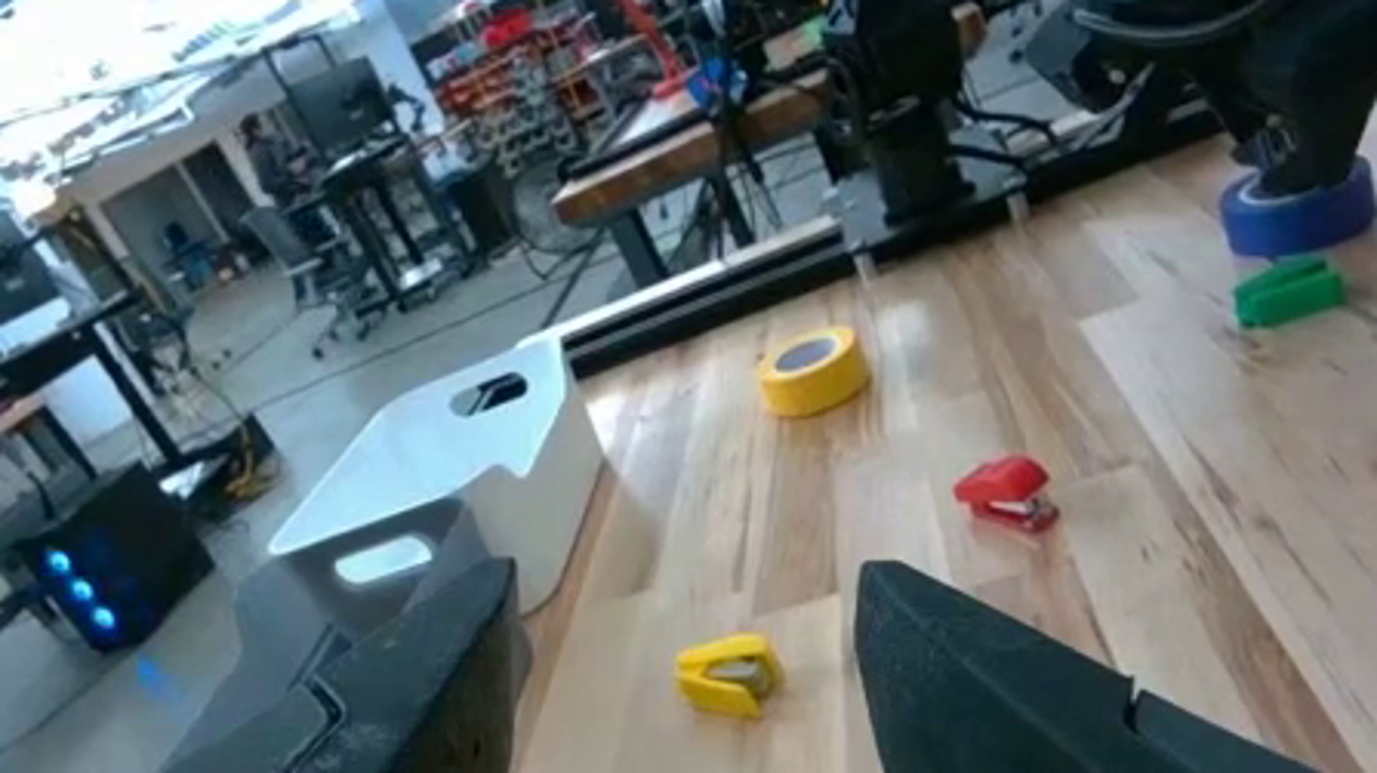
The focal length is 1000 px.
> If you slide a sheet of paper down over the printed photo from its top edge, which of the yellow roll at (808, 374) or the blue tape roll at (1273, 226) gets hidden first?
the blue tape roll
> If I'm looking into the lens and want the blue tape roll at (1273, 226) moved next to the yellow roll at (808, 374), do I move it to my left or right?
right
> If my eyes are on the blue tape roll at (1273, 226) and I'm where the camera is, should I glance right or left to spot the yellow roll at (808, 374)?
left
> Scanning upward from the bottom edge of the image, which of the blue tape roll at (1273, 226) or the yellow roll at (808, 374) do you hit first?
the yellow roll
